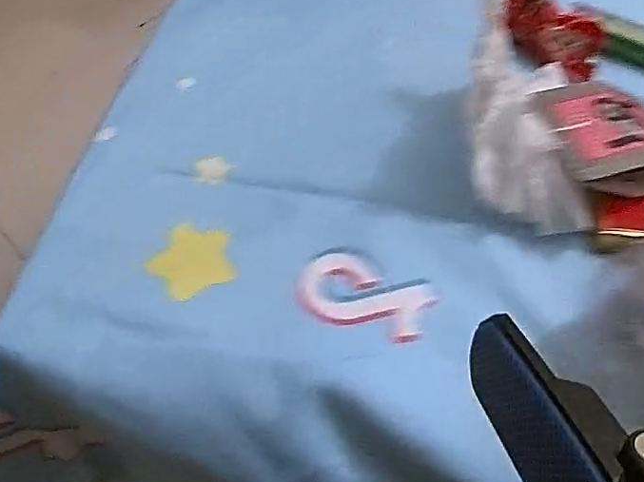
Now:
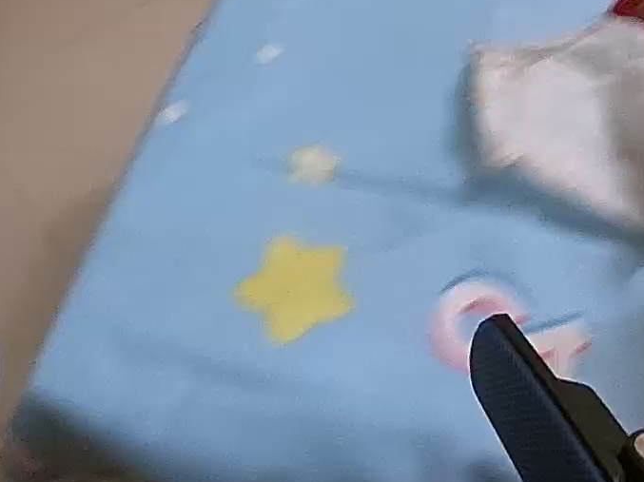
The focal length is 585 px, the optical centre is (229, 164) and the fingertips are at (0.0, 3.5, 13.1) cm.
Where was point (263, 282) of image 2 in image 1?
[167, 258]
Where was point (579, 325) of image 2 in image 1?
[425, 288]
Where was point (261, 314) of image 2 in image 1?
[163, 281]
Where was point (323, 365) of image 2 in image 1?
[210, 317]
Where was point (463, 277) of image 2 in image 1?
[329, 250]
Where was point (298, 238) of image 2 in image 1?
[196, 224]
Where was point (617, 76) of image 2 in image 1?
[486, 84]
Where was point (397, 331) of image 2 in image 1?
[269, 290]
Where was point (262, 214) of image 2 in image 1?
[169, 208]
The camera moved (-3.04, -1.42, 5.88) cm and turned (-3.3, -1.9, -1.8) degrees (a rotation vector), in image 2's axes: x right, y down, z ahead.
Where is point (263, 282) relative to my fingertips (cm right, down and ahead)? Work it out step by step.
In image 1: (167, 258)
Lens distortion: small
With the camera's turn undone = (167, 258) rotated by (3.3, 1.9, 1.8) degrees = (185, 222)
Parallax in x = 185 - 263 = -78 px
Pixels from centre = 185 - 229 = -44 px
Depth = (focal length * move right - pixels from centre * move ahead) / parallax = (585 * (-3.04) - (-44) * 5.88) / (-78) = (-1778.4 - (-258.72)) / (-78) = -1519.68 / (-78) = 19.5 cm
Right of the camera = (x - centre x) * depth / focal length = (263 - 229) * 19.5 / 585 = 1.1 cm
Down from the camera = (y - centre y) * depth / focal length = (282 - 164) * 19.5 / 585 = 3.9 cm
Offset = (right, down, depth) - fingertips = (1.1, 3.9, 19.5) - (0.0, 3.5, 13.1) = (1.1, 0.4, 6.4) cm
Would closing now pinch that exact spot? no
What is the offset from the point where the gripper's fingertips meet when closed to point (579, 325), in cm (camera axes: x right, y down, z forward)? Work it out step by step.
In image 1: (425, 288)
Lens distortion: too large to triangulate
Estimated depth ≈ 16.4 cm
Right of the camera ≈ 11.7 cm
Down from the camera ≈ 5.4 cm
Offset = (right, down, depth) - fingertips = (11.7, 5.4, 16.4) - (0.0, 3.5, 13.1) = (11.7, 1.9, 3.3) cm
Would closing now pinch that exact spot? no
